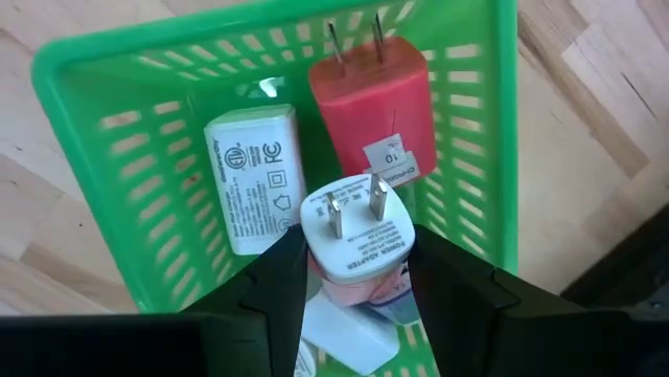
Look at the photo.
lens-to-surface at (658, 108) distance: 14.5 centimetres
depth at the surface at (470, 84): 9.4 centimetres
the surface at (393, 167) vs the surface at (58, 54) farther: the surface at (393, 167)
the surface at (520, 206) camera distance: 15.9 centimetres
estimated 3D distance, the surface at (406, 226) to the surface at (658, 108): 13.6 centimetres
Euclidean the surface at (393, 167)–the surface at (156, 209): 7.7 centimetres
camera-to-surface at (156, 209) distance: 10.9 centimetres
